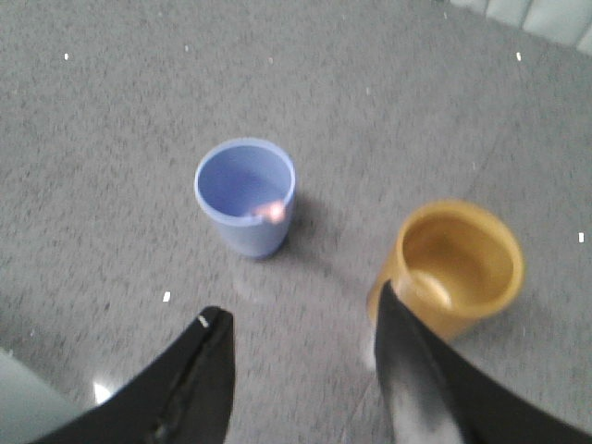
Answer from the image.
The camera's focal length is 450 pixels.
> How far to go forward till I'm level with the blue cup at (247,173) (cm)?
28.8 centimetres forward.
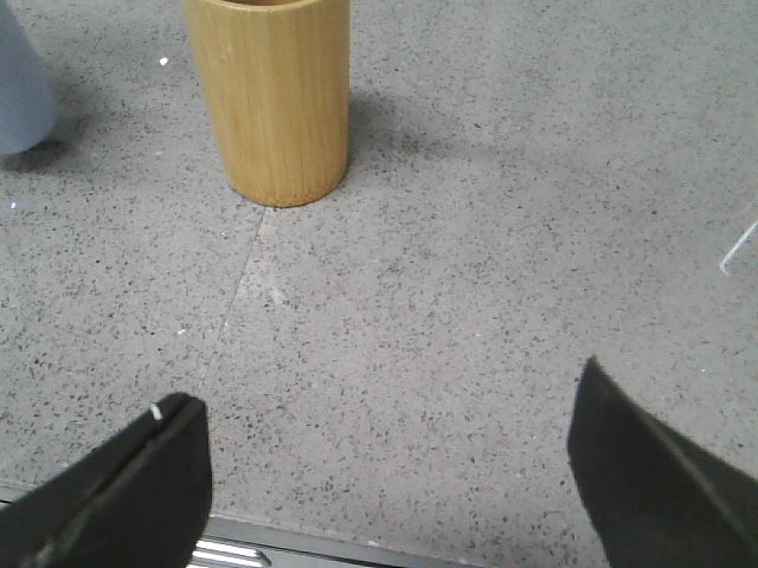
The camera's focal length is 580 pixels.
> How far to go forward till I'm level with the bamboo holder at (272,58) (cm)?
18.7 centimetres forward.
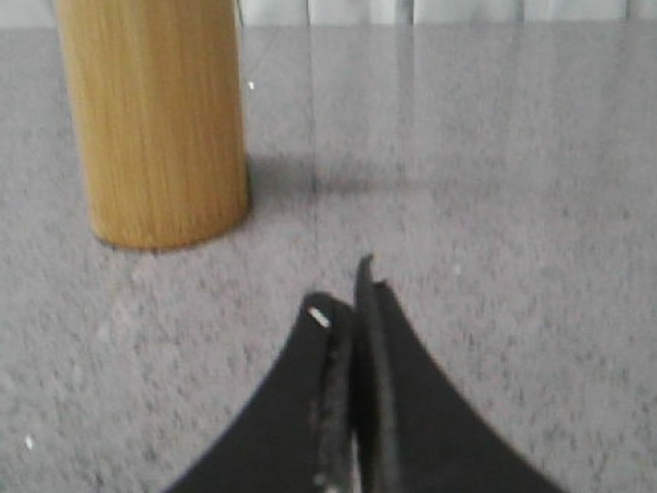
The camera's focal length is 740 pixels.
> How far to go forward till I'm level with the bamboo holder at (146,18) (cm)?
21.3 centimetres forward.
